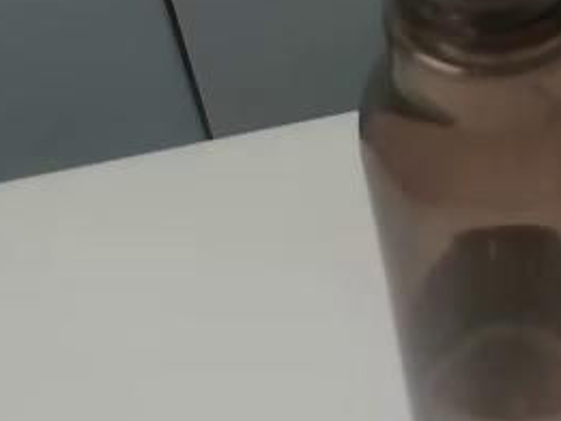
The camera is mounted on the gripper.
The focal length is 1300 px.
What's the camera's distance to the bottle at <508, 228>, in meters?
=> Approx. 0.284 meters.
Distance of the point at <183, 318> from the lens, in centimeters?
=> Approx. 46.0 centimeters.
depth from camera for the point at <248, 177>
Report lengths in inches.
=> Approx. 19.6 inches.
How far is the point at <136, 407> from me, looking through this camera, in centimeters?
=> Approx. 44.0 centimeters.
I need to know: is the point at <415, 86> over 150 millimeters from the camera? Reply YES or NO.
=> YES.
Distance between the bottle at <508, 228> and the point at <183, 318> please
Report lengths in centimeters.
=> Approx. 19.8 centimeters.
